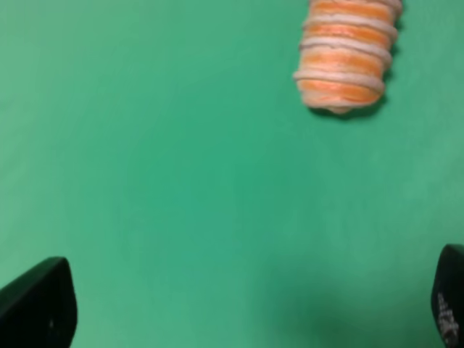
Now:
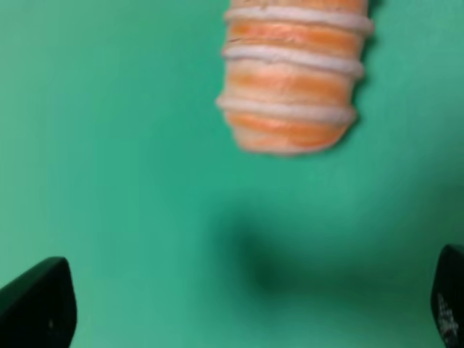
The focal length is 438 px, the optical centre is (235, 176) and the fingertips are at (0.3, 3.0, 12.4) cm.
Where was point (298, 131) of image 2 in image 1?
[348, 91]
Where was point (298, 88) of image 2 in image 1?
[350, 63]
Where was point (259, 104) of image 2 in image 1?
[323, 72]
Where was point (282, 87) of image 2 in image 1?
[340, 63]
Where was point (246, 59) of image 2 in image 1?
[317, 45]
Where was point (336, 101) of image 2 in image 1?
[374, 74]
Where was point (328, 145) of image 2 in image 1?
[367, 104]
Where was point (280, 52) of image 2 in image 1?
[340, 41]
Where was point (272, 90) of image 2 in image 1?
[333, 65]
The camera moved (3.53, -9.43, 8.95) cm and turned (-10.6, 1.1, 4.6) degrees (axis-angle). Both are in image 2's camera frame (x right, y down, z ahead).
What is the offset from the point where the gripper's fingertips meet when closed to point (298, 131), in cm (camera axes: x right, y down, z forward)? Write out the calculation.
Match in image 1: (348, 91)
Lens distortion: small
With the camera's turn undone = (348, 91) rotated by (10.6, -1.1, -4.6) degrees = (334, -6)
Parallax in y = -6 - 131 = -137 px
Pixels from centre = -6 - 176 = -182 px
Depth = (focal length * move down - pixels from centre * move ahead) / parallax = (438 * (-9.43) - (-182) * 8.95) / (-137) = (-4130.34 - (-1628.9)) / (-137) = -2501.44 / (-137) = 18.3 cm
Right of the camera = (x - centre x) * depth / focal length = (298 - 235) * 18.3 / 438 = 2.6 cm
Down from the camera = (y - centre y) * depth / focal length = (131 - 176) * 18.3 / 438 = -1.9 cm
Offset = (right, down, depth) - fingertips = (2.6, -1.9, 18.3) - (0.3, 3.0, 12.4) = (2.3, -4.9, 5.9) cm
Between the fingers? no
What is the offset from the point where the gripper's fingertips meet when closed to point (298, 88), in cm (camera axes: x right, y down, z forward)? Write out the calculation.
Match in image 1: (350, 63)
Lens distortion: small
With the camera's turn undone = (350, 63) rotated by (10.6, -1.1, -4.6) degrees = (335, -37)
Parallax in y = -37 - 88 = -125 px
Pixels from centre = -37 - 176 = -213 px
Depth = (focal length * move down - pixels from centre * move ahead) / parallax = (438 * (-9.43) - (-213) * 8.95) / (-125) = (-4130.34 - (-1906.35)) / (-125) = -2223.99 / (-125) = 17.8 cm
Right of the camera = (x - centre x) * depth / focal length = (298 - 235) * 17.8 / 438 = 2.6 cm
Down from the camera = (y - centre y) * depth / focal length = (88 - 176) * 17.8 / 438 = -3.6 cm
Offset = (right, down, depth) - fingertips = (2.6, -3.6, 17.8) - (0.3, 3.0, 12.4) = (2.3, -6.6, 5.4) cm
Between the fingers? no
